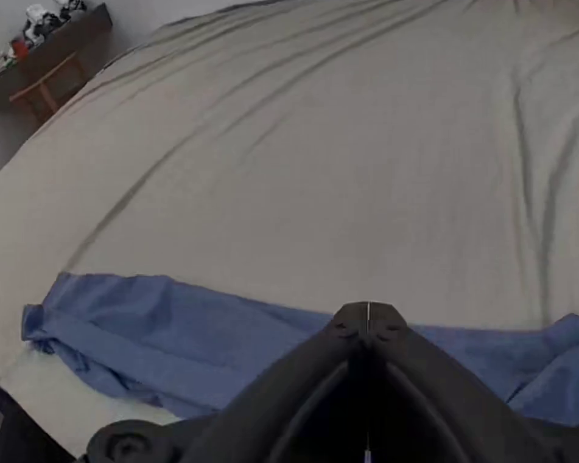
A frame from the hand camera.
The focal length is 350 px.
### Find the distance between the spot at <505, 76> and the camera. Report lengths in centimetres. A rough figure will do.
Approximately 49 centimetres.

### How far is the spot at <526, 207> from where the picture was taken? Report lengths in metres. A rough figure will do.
Approximately 0.33 metres.

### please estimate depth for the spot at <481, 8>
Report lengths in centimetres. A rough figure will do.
Approximately 72 centimetres.

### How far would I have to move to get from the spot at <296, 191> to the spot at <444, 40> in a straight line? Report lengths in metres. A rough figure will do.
Approximately 0.52 metres.

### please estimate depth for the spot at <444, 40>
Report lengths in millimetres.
Approximately 634 millimetres.

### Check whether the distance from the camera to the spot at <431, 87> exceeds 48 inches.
No.

